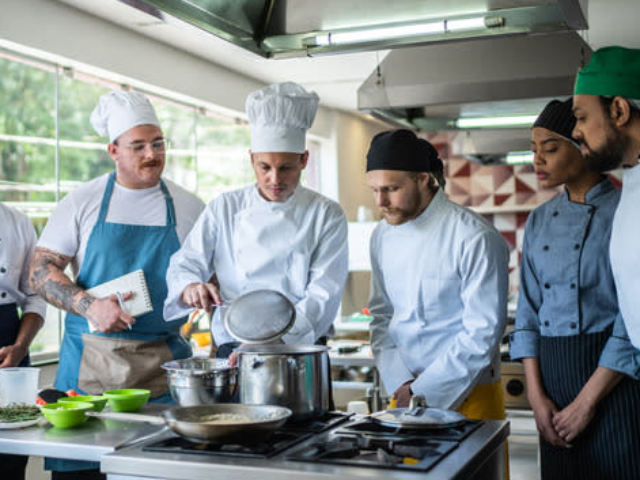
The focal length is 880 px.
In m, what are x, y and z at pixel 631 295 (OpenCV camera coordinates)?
(0.69, 0.13, 2.03)

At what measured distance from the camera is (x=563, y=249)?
2452 millimetres

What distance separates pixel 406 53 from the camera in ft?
14.1

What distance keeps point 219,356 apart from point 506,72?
207cm

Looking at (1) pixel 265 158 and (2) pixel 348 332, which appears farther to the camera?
(2) pixel 348 332

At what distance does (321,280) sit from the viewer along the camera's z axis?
8.26 ft

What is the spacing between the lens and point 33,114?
4.81m

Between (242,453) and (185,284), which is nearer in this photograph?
(242,453)

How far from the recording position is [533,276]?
2.56m

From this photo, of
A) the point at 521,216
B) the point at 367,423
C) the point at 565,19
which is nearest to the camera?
the point at 367,423

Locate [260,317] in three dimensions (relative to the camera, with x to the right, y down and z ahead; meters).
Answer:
(-0.14, 0.19, 2.09)

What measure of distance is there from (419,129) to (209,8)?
260cm

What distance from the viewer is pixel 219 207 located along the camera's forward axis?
2.65m

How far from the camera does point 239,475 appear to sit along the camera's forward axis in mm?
1592

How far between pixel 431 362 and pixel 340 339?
287cm

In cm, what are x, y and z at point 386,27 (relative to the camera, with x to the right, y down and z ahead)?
(19, -61, 256)

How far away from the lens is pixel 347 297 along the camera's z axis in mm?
8926

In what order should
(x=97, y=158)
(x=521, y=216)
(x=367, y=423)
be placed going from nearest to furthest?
(x=367, y=423), (x=97, y=158), (x=521, y=216)

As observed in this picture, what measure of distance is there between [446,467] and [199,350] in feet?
12.7

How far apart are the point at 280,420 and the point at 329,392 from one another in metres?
0.42

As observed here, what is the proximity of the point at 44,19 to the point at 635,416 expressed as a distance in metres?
3.59

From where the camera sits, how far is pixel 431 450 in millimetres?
1725
